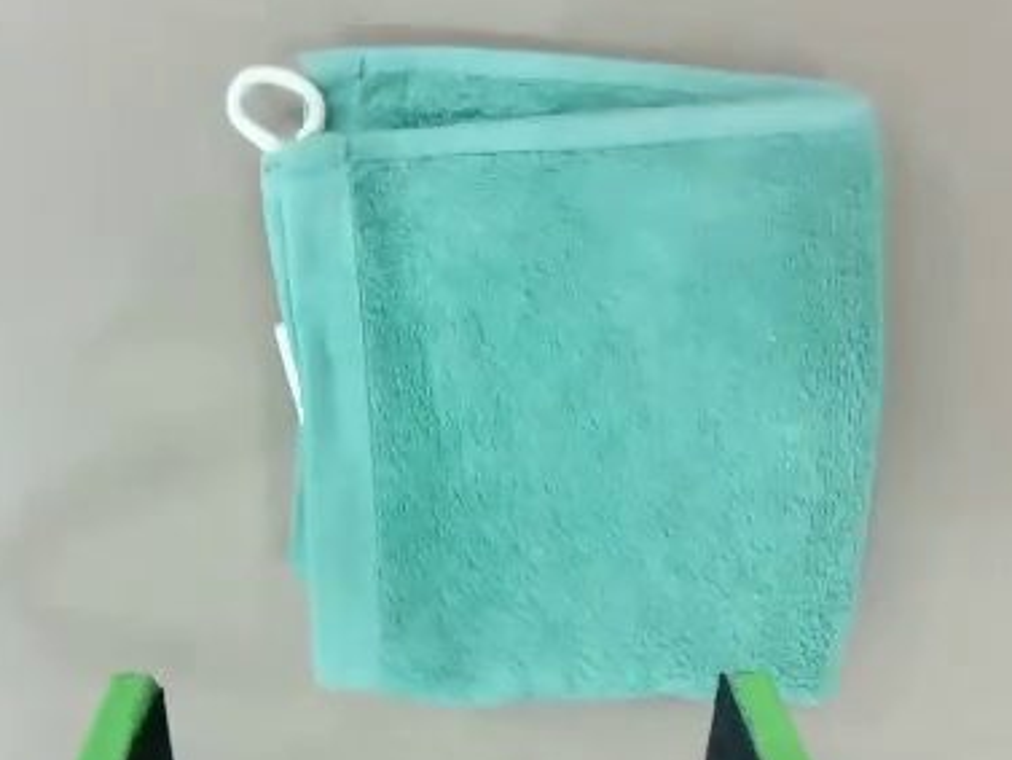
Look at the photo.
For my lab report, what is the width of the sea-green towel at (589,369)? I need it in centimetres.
roughly 17.4cm
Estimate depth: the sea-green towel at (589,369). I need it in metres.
Approximately 0.275m.
